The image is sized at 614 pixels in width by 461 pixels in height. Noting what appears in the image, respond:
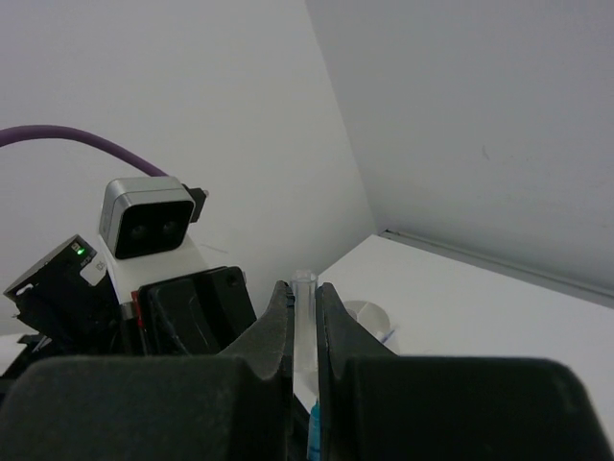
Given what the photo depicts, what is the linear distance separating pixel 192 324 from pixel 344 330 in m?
0.125

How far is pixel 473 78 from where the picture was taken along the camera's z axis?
2.028 ft

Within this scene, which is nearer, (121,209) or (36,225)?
(121,209)

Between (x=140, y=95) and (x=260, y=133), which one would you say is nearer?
(x=140, y=95)

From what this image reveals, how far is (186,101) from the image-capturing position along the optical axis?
0.722 meters

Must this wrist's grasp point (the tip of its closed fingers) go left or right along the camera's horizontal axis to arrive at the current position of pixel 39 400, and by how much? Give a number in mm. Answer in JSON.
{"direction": "left", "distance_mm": 21}

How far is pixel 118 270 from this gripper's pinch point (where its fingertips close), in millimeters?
115

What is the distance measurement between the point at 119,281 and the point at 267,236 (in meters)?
0.684

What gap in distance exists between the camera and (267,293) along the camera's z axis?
917mm

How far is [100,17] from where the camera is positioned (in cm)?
62.0

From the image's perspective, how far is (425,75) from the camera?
2.246 ft

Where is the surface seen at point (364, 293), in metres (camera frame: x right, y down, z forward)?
(0.107, 0.124, 0.778)

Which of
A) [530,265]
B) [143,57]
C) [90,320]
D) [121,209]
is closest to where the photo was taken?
[121,209]

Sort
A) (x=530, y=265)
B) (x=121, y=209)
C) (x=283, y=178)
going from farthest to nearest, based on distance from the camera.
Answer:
(x=283, y=178)
(x=530, y=265)
(x=121, y=209)

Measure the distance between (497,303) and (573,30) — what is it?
0.412 m

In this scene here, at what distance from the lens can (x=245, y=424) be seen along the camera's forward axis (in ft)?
0.139

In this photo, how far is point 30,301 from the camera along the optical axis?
0.753 feet

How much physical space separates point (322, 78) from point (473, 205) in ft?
1.442

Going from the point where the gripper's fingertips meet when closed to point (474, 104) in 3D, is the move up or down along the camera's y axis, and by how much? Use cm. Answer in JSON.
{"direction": "up", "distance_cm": 24.3}

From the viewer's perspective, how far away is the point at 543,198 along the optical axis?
2.075ft

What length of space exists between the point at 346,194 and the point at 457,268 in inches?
13.88

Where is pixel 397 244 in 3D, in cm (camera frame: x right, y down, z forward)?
(20.2, 2.6, 88.9)

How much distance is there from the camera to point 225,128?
30.49 inches

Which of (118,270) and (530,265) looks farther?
(530,265)

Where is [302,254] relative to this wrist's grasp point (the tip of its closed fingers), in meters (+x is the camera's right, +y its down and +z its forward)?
(-0.021, 0.029, 0.800)

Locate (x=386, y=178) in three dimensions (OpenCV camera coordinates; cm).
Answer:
(18.1, -13.4, 91.9)

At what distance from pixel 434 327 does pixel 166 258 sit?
0.531 meters
